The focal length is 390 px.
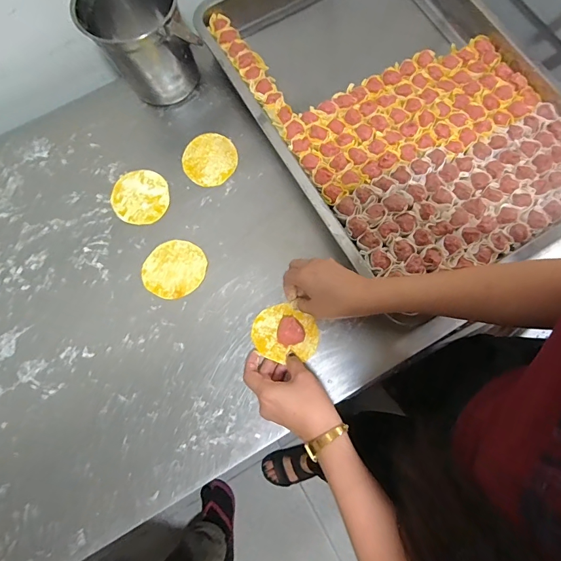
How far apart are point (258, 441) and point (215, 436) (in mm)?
55

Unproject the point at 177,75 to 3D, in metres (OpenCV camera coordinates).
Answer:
(-0.149, -0.303, 0.596)

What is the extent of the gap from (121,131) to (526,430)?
656 millimetres

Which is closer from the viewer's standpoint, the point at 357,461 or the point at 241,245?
the point at 357,461

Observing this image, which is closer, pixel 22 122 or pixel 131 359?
pixel 131 359

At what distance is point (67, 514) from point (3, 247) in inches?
14.59

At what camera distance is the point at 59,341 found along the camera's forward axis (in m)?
0.557

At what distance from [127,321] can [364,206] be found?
353 mm

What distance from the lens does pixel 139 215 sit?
1.933 ft

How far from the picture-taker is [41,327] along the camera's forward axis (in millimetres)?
565

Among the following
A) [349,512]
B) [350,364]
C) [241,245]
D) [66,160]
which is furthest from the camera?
[66,160]

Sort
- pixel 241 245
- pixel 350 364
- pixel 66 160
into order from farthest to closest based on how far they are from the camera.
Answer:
pixel 66 160
pixel 241 245
pixel 350 364

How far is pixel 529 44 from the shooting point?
2.229ft

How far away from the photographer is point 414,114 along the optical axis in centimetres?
54.1

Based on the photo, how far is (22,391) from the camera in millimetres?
545

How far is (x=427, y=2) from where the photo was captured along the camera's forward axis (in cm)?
62.6

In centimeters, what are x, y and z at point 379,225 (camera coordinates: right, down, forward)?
(13.4, -7.3, 50.5)

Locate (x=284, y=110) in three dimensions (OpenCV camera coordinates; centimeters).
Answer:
(0.9, -25.0, 57.2)

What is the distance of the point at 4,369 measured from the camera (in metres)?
0.558

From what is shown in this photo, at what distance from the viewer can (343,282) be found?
1.425 ft

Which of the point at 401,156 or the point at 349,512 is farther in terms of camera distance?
the point at 401,156

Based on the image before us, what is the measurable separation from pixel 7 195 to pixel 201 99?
1.048 ft

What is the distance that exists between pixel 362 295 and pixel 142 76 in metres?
0.456
